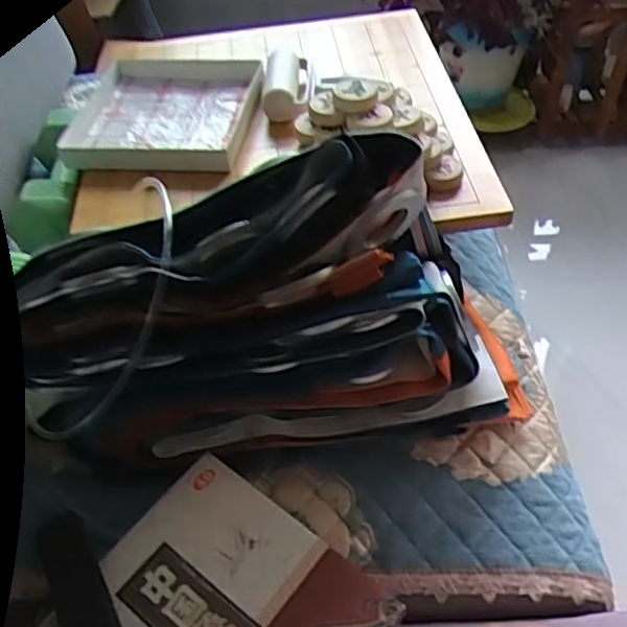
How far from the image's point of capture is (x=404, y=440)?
0.600 meters

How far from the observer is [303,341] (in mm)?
508

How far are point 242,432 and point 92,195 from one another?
1.009 ft

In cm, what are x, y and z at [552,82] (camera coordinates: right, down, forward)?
(59.3, -57.4, 165.2)

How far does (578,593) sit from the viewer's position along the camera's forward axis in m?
0.547

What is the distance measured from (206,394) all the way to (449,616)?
267mm

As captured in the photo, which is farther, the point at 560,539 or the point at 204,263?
the point at 560,539

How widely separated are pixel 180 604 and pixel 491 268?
20.29 inches

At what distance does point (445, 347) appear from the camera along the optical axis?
0.549m

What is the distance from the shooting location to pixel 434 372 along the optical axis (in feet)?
1.816

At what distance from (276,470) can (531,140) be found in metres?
1.369

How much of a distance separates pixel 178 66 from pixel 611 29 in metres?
1.218

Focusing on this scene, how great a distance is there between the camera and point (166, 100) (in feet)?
2.666

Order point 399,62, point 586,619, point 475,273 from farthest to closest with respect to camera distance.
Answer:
point 399,62, point 475,273, point 586,619

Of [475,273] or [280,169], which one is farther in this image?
[475,273]

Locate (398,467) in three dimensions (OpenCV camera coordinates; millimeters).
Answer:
(75, 136, 587)

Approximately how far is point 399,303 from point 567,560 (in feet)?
0.885

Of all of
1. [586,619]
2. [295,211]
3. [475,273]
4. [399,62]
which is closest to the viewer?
[295,211]

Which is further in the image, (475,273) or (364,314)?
(475,273)

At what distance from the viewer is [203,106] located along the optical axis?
803mm

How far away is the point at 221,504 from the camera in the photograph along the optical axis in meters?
0.530

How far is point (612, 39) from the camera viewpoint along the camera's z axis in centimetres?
160.0

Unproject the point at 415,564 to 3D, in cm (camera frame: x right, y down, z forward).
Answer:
(8.3, 20.5, 54.4)
